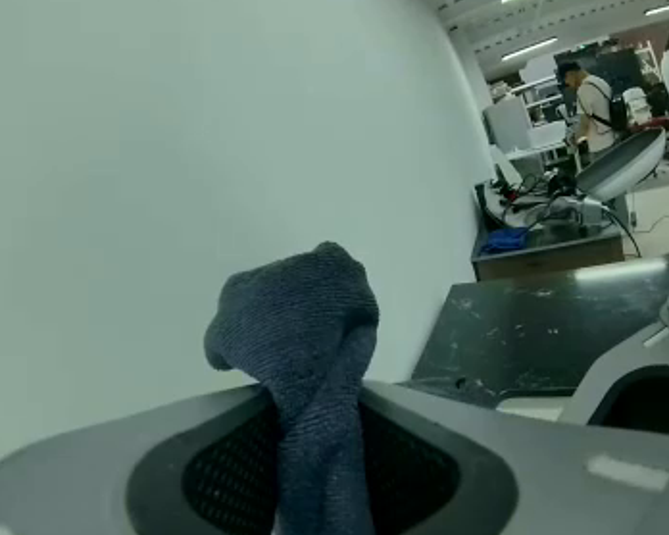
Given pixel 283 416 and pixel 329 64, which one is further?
pixel 329 64

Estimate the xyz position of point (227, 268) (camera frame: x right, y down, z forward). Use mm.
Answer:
(-78, 1, 204)

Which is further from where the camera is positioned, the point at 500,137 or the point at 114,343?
the point at 500,137

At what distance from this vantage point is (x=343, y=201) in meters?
0.347

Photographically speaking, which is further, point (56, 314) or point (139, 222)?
point (139, 222)

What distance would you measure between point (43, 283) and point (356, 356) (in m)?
0.154

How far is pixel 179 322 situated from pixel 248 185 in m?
0.124

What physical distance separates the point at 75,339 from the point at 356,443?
0.472 ft

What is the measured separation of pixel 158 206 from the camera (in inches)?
6.43

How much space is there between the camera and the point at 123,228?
0.472 feet

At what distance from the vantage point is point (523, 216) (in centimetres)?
94.1

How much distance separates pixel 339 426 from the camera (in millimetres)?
93

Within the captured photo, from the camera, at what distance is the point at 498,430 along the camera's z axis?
2.70 inches

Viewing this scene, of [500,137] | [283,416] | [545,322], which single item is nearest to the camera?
[283,416]

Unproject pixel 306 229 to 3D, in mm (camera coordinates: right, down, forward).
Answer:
(-27, -37, 284)

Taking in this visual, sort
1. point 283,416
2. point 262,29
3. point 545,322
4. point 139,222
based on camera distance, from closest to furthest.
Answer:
point 283,416 → point 139,222 → point 262,29 → point 545,322

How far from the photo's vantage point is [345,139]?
0.371 meters

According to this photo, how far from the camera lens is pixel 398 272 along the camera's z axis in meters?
0.447

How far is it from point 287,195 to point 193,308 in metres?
0.141

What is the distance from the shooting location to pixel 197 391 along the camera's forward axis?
17.1cm

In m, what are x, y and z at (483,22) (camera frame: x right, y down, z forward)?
(2.468, -3.803, 3.457)

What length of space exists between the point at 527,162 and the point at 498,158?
1137 mm

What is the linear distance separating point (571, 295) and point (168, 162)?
0.536 m
